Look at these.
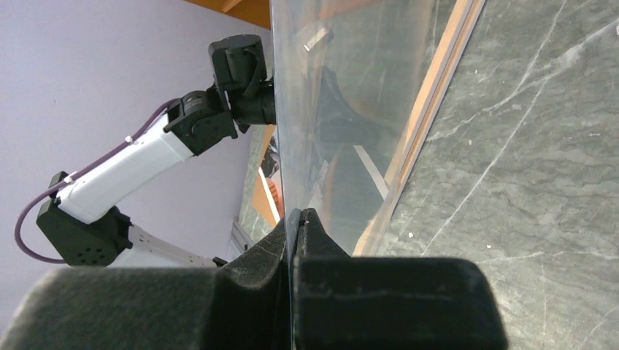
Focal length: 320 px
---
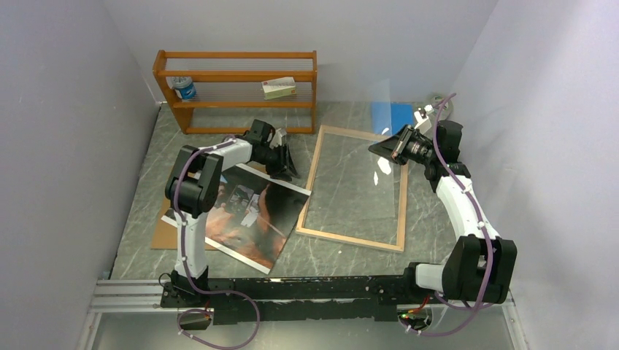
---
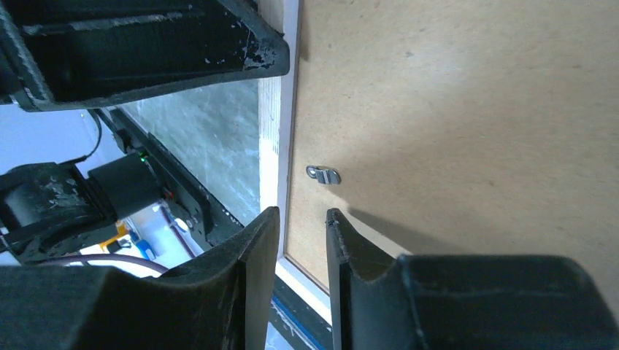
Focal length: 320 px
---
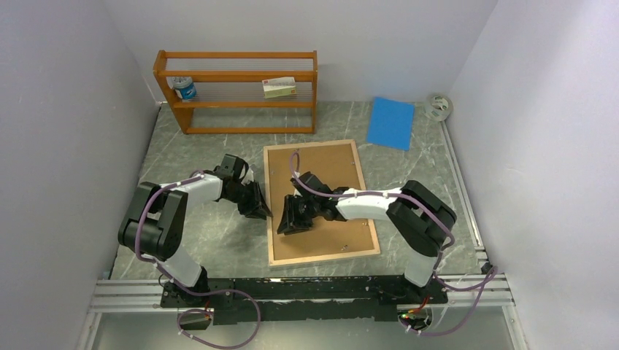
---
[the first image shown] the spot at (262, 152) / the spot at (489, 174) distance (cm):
61.8
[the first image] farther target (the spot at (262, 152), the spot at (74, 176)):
spot at (262, 152)
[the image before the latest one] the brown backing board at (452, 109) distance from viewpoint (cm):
10.0
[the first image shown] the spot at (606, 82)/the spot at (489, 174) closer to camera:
spot at (606, 82)
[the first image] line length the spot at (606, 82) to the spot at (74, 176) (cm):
59.1
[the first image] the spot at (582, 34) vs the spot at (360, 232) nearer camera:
spot at (582, 34)
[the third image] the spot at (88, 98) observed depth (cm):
10.0
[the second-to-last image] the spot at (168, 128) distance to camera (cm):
30.7
